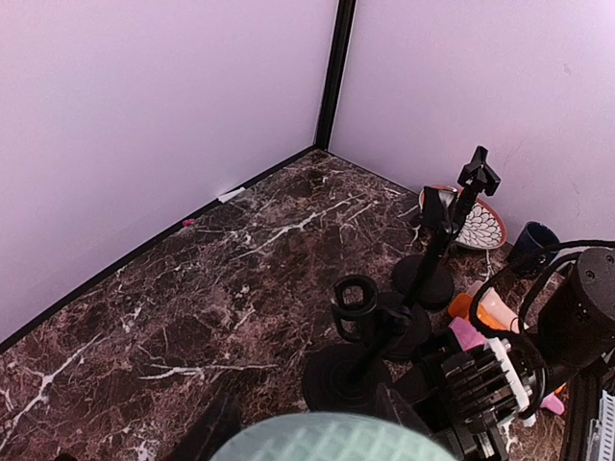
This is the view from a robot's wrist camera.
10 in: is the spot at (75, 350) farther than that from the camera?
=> yep
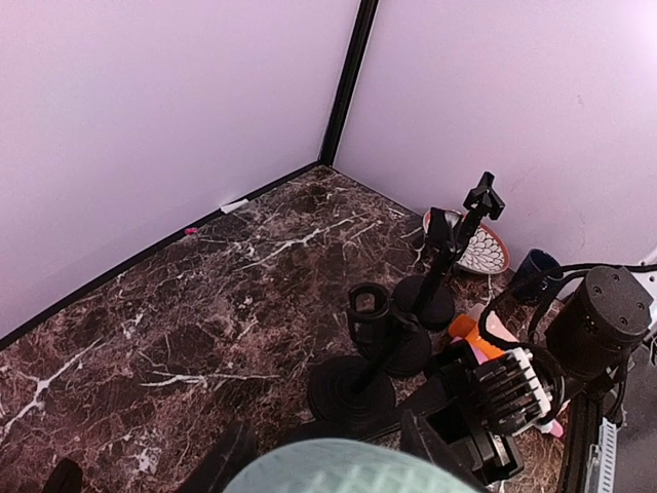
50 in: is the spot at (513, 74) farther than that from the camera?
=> nope
